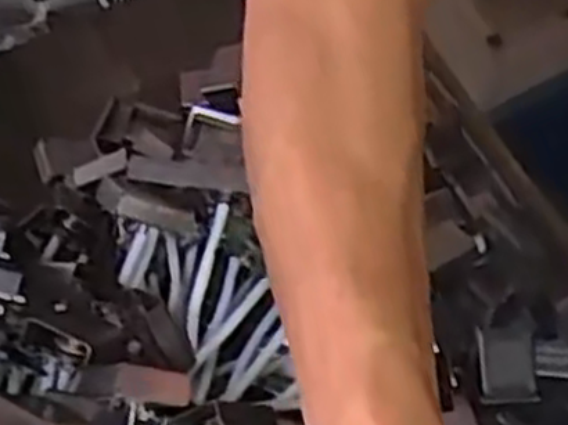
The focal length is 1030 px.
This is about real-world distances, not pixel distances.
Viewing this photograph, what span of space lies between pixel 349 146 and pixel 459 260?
214 mm

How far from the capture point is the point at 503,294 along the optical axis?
1.760 ft

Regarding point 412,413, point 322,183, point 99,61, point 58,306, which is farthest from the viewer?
point 99,61

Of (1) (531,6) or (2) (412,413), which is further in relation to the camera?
(1) (531,6)

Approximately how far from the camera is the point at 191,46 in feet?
2.098

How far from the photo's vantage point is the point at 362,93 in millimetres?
339

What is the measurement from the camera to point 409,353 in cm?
29.5

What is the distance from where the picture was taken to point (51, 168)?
1.914 feet

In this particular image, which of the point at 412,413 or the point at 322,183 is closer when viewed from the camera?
the point at 412,413

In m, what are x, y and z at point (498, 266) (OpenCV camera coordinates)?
(0.112, 0.028, 0.534)

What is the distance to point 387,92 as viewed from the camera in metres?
0.339

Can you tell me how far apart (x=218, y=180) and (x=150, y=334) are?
6.6 centimetres

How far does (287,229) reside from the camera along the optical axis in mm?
336

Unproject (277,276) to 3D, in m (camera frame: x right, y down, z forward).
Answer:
(-0.002, 0.021, 0.334)

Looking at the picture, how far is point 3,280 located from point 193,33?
0.307 meters

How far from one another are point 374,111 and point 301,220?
1.71 inches

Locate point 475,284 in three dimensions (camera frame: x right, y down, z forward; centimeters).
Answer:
(10.1, 3.8, 53.4)

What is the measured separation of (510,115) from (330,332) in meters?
0.436

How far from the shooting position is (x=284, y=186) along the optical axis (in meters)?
0.340

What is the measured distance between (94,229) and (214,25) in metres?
0.211

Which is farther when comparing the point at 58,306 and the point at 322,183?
the point at 58,306

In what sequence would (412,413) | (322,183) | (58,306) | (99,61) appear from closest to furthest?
(412,413) < (322,183) < (58,306) < (99,61)

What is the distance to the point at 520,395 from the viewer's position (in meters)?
0.478
